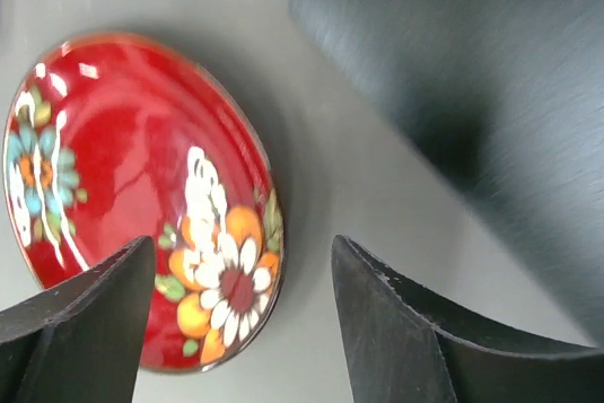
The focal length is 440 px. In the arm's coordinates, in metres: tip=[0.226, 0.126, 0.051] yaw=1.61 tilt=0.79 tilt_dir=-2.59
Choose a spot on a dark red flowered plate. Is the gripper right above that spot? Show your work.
Dark red flowered plate: at (127, 146)
Spot straight below the gripper: (271, 225)
Gap right in the image ≈ -0.076 m
Gap up in the image ≈ 0.025 m
Image right, in the arm's axes = (cos(yaw), sin(yaw)) = (cos(1.61), sin(1.61)) = (-0.039, 0.999)
Image up, in the arm's axes = (-sin(yaw), cos(yaw)) = (-0.999, -0.039)
Move = gap right × image right + gap up × image up = -0.076 × (-0.039, 0.999) + 0.025 × (-0.999, -0.039) = (-0.022, -0.077) m
Target = tip + move = (0.226, 0.126) + (-0.022, -0.077) = (0.204, 0.049) m
Length of the move = √((-0.022)² + (-0.077)²) = 0.080 m
Lined up (within 0.02 m)? 0.080 ≥ 0.02, so no
